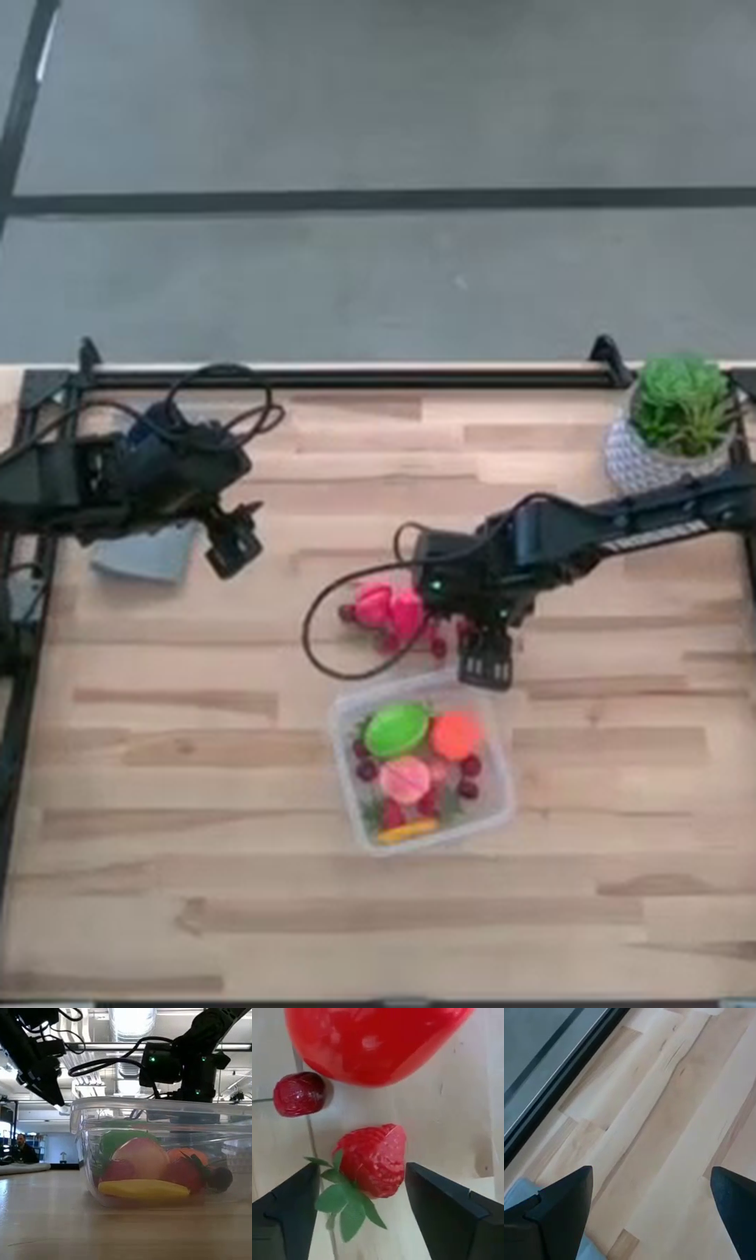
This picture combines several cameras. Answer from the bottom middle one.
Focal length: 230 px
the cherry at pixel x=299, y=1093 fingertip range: 4.9 centimeters
